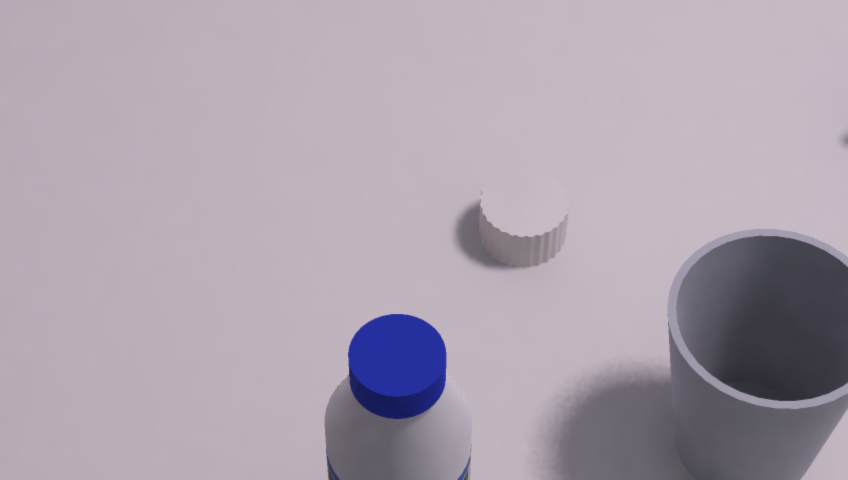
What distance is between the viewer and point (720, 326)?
0.70m

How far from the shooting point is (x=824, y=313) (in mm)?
683

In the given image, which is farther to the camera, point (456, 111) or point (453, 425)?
point (456, 111)

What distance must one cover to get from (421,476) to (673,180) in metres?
0.23

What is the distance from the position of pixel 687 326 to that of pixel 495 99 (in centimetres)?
17.2

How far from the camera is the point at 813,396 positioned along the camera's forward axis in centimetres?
70.5

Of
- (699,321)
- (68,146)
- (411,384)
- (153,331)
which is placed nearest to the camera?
(411,384)

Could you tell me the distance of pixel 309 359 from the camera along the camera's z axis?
0.74 metres

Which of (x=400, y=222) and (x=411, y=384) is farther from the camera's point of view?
(x=400, y=222)

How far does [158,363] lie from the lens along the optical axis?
2.412 feet

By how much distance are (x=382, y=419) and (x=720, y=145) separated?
266 mm

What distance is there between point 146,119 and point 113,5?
0.224ft

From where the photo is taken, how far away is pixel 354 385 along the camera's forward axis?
0.59m

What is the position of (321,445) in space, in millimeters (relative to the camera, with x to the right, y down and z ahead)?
(-38, 76, 714)

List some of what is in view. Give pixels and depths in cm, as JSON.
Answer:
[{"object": "cup", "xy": [760, 347], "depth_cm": 71.1}]

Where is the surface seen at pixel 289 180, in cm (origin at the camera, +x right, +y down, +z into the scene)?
(-5.5, -2.4, 78.8)

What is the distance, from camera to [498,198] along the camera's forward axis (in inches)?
29.82

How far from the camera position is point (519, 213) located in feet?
2.47
